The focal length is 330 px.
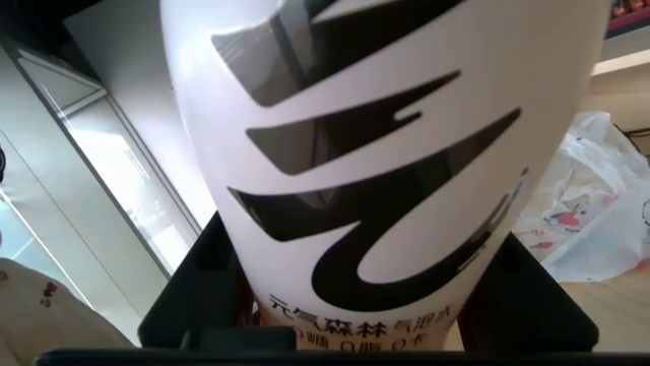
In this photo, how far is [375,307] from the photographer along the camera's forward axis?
0.069 metres

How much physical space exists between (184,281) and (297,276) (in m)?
0.030

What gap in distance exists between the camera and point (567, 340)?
64 mm

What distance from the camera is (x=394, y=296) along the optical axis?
0.067 meters

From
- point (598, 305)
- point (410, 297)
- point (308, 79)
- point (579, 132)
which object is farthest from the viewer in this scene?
point (579, 132)

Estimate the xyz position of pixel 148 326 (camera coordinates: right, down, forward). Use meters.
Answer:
(-0.036, 0.029, 0.068)

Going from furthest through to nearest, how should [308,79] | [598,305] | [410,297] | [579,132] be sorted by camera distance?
[579,132]
[598,305]
[410,297]
[308,79]

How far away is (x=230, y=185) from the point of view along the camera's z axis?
59 millimetres

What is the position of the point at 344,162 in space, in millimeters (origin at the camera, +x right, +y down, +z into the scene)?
(3, -3, 49)

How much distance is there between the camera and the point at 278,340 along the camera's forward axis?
0.202 ft

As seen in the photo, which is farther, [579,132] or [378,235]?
[579,132]

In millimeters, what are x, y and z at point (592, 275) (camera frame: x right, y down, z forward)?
(269, 92, 329)

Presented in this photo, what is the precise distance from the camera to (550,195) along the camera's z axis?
51.4cm

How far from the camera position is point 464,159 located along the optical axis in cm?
4.9

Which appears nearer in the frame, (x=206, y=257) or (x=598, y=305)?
(x=206, y=257)

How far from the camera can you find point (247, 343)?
0.201 feet

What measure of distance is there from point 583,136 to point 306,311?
0.503 m

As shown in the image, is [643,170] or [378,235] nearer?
[378,235]

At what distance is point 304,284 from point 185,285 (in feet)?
0.099

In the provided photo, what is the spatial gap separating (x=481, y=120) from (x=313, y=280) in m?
0.042

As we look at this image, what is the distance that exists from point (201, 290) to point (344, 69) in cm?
6.0

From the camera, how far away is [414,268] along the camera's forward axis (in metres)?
0.063
